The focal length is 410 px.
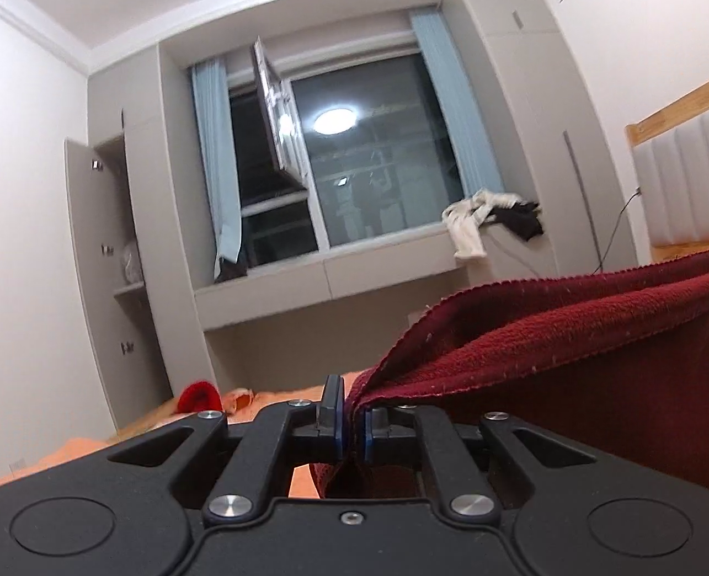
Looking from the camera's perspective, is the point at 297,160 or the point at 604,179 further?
the point at 297,160

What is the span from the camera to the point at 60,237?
169.9 cm

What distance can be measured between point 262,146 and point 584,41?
2154 millimetres

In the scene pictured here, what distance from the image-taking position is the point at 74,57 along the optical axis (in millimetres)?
1817

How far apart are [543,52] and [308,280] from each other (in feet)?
6.004

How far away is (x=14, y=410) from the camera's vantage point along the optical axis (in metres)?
1.188

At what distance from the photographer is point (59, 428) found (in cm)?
142.3

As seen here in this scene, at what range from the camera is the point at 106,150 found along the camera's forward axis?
6.829 ft

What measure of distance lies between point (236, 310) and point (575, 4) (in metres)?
2.492

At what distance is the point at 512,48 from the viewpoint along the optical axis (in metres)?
1.893

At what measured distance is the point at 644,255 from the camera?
5.928ft

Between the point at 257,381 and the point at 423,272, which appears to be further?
the point at 257,381

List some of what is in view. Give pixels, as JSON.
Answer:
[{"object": "grey window seat", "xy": [325, 277]}, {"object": "dark red cloth", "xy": [595, 348]}]

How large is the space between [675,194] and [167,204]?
2.345 metres

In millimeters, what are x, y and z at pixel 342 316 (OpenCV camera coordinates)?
(-70, 174, 2488)

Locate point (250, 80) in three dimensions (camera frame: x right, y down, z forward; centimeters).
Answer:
(-71.9, -143.5, 253.8)

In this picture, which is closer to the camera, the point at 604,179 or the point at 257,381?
the point at 604,179

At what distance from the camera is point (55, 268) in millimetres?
1628
